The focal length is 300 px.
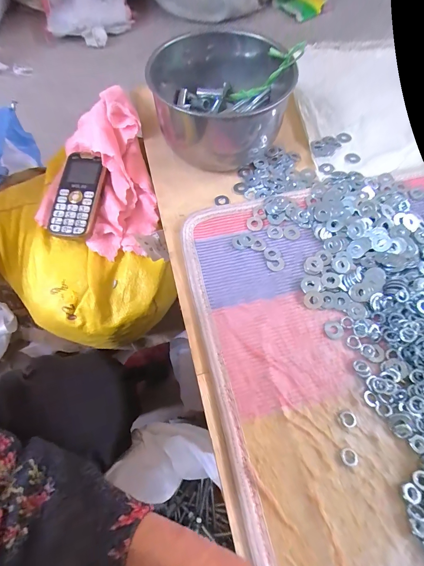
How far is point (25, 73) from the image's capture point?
3.475 ft

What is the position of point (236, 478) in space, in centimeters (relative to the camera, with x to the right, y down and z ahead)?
(1.9, 15.6, 23.6)

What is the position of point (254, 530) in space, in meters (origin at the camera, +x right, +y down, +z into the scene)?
(0.032, 0.183, 0.219)

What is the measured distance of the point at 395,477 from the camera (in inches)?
9.36

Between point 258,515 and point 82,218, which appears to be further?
point 82,218

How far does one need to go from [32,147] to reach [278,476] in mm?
744

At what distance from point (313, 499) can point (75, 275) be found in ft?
1.166

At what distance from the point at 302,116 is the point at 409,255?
0.887 feet

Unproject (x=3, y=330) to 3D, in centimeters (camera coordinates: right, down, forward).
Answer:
(-31.6, 7.2, 44.8)

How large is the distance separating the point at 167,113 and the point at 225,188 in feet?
0.427

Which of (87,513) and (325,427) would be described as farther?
(325,427)

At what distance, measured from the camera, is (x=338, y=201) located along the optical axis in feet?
1.159

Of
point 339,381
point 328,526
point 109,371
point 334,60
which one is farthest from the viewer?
point 334,60

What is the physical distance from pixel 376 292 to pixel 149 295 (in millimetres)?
270

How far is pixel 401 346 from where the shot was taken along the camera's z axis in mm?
275

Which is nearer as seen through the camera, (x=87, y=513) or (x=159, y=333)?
(x=87, y=513)

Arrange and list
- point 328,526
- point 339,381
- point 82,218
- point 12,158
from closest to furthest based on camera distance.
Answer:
point 328,526
point 339,381
point 82,218
point 12,158

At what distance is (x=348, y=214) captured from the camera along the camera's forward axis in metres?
0.341

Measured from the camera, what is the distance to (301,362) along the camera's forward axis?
0.275 metres

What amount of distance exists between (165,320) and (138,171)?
0.266m

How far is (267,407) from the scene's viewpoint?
25.7 centimetres

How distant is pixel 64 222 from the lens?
1.267 ft

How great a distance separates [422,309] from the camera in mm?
280
